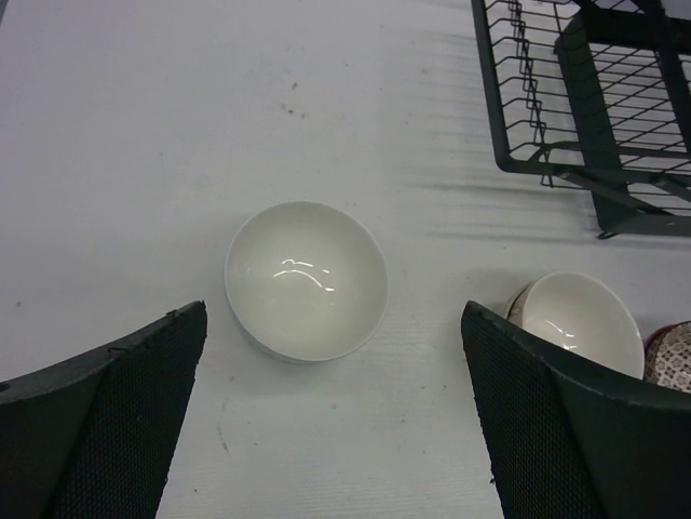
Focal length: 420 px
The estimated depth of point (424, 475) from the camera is 36.8 centimeters.
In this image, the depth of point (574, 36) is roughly 50.7 centimeters.
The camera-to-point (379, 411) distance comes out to 37.9 centimeters.
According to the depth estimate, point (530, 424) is 9.1 centimeters from the camera.
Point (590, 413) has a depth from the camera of 7.1 centimeters.
